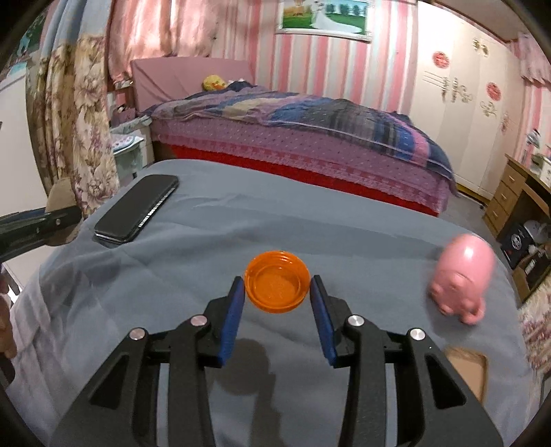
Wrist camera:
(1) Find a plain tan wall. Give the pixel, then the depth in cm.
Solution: I don't see the plain tan wall anywhere in the frame.
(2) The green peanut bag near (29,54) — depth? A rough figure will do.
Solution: The camera can't see the green peanut bag from here.
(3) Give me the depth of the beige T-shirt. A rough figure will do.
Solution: No beige T-shirt in view, so I can't say.
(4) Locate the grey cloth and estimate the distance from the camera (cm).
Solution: (241,233), 24 centimeters
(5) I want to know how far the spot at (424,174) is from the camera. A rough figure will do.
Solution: about 83 centimeters
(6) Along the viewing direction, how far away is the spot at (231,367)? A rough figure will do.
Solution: about 13 centimeters
